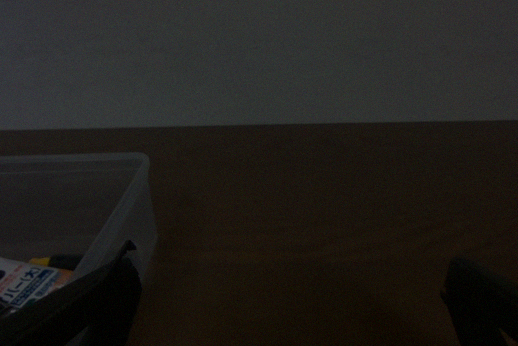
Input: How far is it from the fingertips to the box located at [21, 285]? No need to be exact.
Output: 0.27 meters
